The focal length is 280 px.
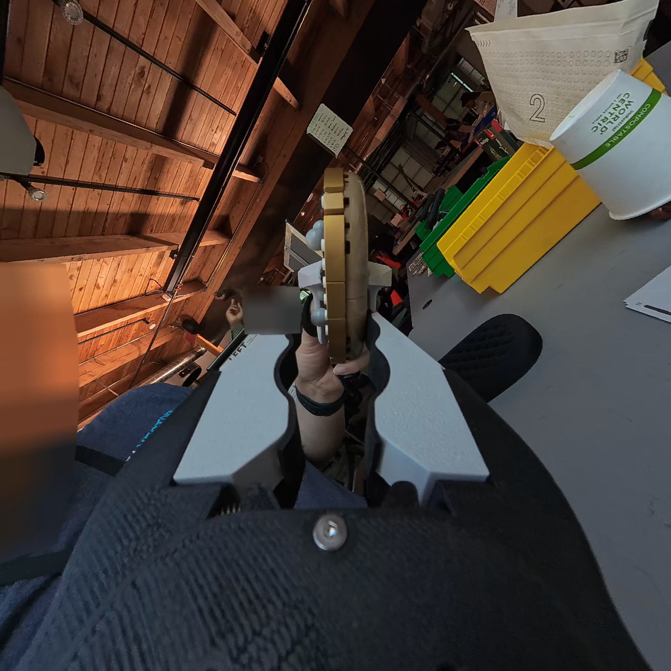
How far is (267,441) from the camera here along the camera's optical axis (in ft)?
0.230

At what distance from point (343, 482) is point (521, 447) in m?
1.834

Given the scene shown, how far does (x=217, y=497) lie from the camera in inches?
2.33

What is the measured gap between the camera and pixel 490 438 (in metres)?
0.071

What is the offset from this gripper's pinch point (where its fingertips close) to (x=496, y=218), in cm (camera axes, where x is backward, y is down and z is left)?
(-24.1, -15.0, -22.7)

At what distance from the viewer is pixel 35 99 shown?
187.7 centimetres

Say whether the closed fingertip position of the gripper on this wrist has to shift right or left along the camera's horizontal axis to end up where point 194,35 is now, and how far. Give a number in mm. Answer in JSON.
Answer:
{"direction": "left", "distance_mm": 1324}

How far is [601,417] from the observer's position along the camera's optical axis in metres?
0.200

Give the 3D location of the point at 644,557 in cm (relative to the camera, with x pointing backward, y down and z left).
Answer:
(-14.0, 11.1, -15.4)

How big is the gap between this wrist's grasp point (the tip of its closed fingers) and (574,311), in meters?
0.281

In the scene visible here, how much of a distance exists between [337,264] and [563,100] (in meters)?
0.506

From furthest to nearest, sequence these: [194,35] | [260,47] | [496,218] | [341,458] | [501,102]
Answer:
[260,47] > [194,35] > [341,458] > [501,102] > [496,218]

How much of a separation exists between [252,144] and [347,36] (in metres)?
1.980

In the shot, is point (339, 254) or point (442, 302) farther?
point (442, 302)

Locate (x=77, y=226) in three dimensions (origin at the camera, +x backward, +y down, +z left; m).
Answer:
(-2.911, -1.129, 2.668)

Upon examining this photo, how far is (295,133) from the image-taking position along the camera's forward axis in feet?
15.126

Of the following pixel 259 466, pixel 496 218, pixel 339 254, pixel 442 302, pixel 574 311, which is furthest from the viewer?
pixel 442 302

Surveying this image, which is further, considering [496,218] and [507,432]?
[496,218]

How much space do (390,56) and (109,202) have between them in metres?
4.238

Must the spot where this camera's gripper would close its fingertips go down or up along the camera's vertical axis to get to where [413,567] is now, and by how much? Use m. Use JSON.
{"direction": "down", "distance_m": 0.051}

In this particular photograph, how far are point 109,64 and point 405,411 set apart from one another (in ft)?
11.743

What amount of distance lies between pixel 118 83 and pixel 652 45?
4180 millimetres

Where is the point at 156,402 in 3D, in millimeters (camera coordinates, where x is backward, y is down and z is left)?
(-410, 98, 261)

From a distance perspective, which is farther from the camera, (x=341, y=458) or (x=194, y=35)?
(x=194, y=35)

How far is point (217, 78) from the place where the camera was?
3168 mm

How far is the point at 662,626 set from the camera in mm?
123

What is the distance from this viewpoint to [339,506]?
31.9 centimetres
